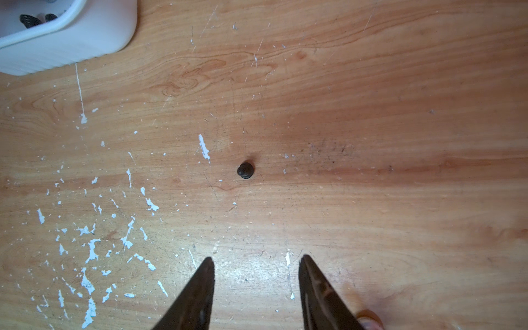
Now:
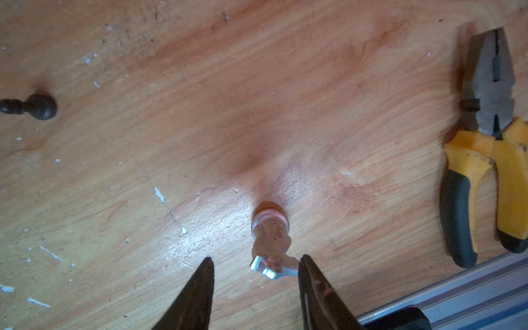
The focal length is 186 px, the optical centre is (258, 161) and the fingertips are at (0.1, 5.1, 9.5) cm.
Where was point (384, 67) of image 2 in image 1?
[518, 255]
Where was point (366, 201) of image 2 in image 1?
out of view
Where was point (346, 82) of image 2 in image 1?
[478, 251]
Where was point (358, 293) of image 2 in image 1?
out of view
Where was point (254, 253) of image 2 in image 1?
out of view
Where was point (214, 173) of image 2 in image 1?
[337, 265]
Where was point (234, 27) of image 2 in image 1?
[395, 177]
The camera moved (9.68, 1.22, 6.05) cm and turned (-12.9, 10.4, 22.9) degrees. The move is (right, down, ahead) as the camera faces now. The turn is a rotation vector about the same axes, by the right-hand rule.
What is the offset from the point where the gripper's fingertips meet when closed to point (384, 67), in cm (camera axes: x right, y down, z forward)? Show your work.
Match in image 1: (518, 255)
Lens distortion: small
With the camera's turn undone = (518, 255) rotated by (12.9, -10.4, -22.9) degrees = (439, 118)
Parallax in x = 439 - 384 = 55 px
Pixels from centre = 439 - 258 = 181 px
Depth = (focal length * move right - pixels from centre * move ahead) / parallax = (186 * 9.68 - 181 * 6.05) / 55 = (1800.48 - 1095.05) / 55 = 705.43 / 55 = 12.8 cm
Right of the camera: about 8.8 cm
Down from the camera: about -6.0 cm
From the fingertips = (right, down, depth) - fingertips = (8.8, -6.0, 12.8) - (0.1, 5.1, 9.5) = (8.7, -11.1, 3.3) cm
Between the fingers? no
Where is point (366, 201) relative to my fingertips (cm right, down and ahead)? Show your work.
Match in image 1: out of view, so can't triangulate
Depth by eye: about 15.1 cm
Right of the camera: about 8.9 cm
Down from the camera: about 3.1 cm
From the fingertips = (right, down, depth) - fingertips = (8.9, 3.1, 15.1) - (0.1, 5.1, 9.5) = (8.8, -2.0, 5.6) cm
Between the fingers? no
